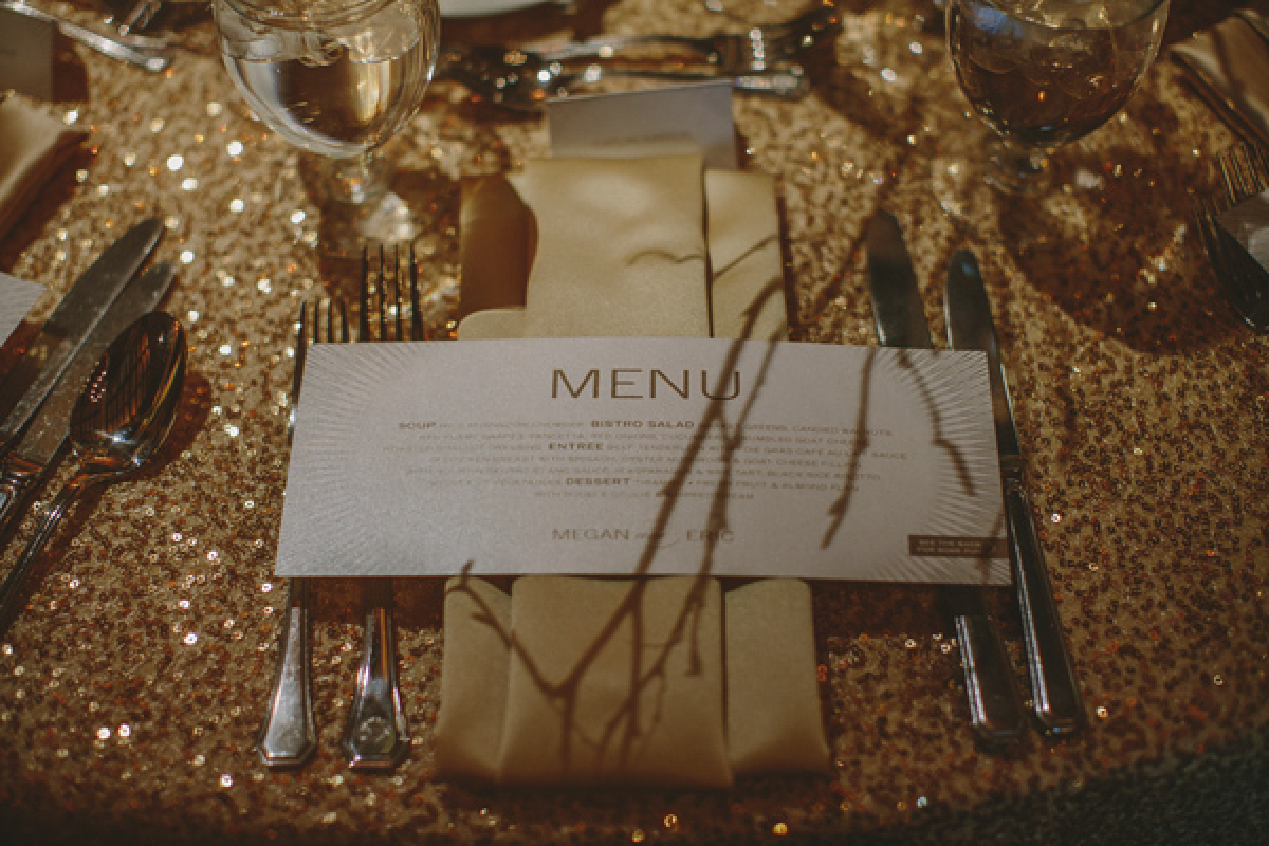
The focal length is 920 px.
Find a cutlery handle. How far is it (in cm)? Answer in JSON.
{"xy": [1041, 622], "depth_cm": 30.4}
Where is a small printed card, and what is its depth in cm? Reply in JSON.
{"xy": [646, 460], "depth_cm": 31.2}
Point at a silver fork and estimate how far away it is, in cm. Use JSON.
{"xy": [379, 637], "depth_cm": 30.4}
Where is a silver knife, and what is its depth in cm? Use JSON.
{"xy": [961, 601], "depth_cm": 30.4}
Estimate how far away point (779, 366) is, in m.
0.327
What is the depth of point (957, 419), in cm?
32.3
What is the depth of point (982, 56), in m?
0.345
